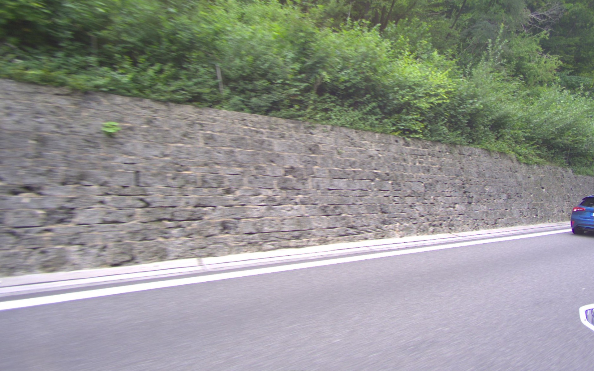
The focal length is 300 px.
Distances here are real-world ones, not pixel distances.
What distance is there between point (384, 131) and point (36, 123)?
331 inches

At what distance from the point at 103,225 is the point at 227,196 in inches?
89.1

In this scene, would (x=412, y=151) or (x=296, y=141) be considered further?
(x=412, y=151)

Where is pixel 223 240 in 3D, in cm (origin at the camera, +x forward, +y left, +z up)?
(618, 154, -102)

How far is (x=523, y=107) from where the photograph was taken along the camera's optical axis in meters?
14.1

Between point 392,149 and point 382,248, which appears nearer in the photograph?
point 382,248

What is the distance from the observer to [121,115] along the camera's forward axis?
5.81 metres

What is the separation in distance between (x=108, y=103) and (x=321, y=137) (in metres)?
4.86

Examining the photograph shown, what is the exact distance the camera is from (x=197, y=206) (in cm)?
612

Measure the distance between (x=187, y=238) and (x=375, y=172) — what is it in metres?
5.51

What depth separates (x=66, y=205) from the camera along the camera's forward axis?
16.6ft

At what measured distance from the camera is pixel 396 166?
9.43m

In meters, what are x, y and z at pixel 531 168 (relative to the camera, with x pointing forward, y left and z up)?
(14.32, -10.92, 0.88)

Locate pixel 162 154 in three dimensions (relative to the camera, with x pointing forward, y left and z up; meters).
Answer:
(6.06, 2.71, 0.64)

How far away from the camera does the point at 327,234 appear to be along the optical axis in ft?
24.7

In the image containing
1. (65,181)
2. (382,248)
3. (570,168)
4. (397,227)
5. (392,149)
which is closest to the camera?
(65,181)

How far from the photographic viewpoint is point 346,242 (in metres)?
7.67

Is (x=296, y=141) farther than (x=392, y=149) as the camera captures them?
No

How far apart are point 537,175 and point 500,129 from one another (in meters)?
3.43

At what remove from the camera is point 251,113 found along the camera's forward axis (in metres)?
7.25

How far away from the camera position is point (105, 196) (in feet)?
17.8

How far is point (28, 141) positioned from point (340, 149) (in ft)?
21.4

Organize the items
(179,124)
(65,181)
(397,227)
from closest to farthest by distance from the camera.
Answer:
1. (65,181)
2. (179,124)
3. (397,227)
